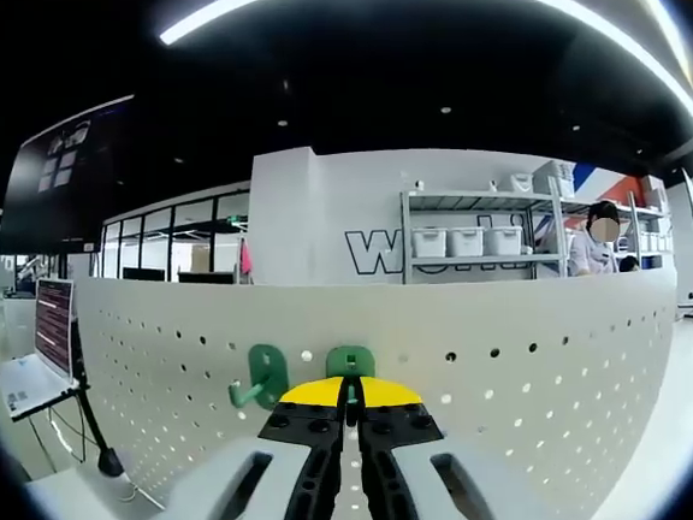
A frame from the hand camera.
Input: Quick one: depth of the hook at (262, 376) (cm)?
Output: I'd say 13.5 centimetres.
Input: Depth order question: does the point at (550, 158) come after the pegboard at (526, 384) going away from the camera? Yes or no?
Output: Yes
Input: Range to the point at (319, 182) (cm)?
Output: Somewhere near 275.8 centimetres.
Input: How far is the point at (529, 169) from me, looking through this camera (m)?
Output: Estimated at 2.361 metres.
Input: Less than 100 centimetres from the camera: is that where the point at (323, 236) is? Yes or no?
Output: No
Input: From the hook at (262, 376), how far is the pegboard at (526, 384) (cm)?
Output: Straight line: 15.7 centimetres.
